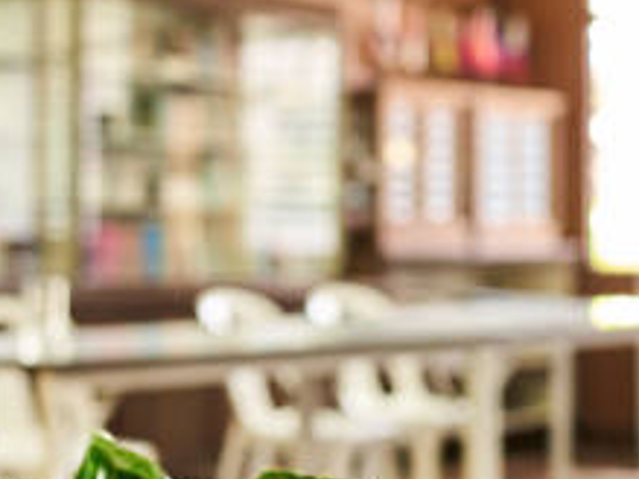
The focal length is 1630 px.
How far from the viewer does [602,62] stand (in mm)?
8976

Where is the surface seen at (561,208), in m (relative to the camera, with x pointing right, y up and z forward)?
(1.33, 0.17, 8.98)

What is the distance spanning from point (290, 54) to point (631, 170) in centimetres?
239

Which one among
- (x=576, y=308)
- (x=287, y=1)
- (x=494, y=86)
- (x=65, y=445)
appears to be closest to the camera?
(x=65, y=445)

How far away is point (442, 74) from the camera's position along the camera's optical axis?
8.53 m

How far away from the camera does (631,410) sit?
8.65 m

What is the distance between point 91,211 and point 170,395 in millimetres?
829

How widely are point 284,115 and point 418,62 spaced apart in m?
1.14

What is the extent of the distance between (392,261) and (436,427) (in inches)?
87.7

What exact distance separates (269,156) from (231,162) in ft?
0.74

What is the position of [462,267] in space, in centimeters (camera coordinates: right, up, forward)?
(71, -14, 816)

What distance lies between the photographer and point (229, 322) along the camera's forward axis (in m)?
5.45

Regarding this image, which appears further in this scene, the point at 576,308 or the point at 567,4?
the point at 567,4

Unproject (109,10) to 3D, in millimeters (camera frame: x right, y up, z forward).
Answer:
(-853, 930, 6604)

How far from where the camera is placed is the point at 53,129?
6.38m

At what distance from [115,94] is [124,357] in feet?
10.2

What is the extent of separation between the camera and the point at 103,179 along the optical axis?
6582 millimetres

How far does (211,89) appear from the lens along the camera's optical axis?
7.09 metres

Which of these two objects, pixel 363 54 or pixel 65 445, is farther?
pixel 363 54

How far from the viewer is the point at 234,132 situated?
23.5 feet

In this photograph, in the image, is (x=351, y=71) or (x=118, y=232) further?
(x=351, y=71)

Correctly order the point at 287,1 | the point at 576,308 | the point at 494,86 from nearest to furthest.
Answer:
the point at 576,308 → the point at 287,1 → the point at 494,86

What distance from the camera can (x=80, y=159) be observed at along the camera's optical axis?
641cm
